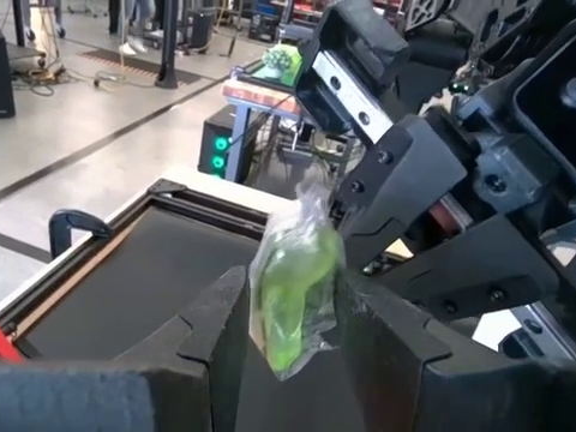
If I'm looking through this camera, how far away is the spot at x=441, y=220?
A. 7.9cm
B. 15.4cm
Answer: B
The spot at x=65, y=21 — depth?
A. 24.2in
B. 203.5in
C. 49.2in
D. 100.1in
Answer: B
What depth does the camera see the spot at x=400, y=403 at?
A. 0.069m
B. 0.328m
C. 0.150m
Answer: A
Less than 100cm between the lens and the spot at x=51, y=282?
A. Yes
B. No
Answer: A
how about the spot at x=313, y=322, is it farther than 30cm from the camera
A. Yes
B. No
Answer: B
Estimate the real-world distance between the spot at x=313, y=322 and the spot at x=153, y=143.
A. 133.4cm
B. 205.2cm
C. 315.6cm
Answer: C
